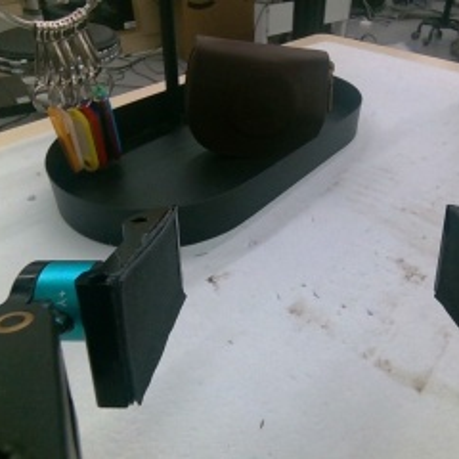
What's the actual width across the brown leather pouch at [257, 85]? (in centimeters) Something like 10.8 centimeters.
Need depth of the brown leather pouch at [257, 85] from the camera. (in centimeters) About 29.9 centimeters from the camera.
